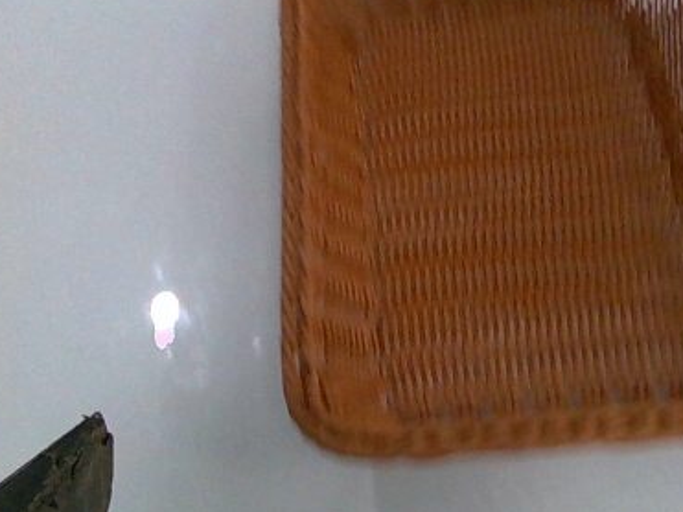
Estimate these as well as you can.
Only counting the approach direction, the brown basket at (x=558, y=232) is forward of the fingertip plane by 11.1in.
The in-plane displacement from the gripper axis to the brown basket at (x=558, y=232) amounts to 4.0in to the right and 4.2in down.
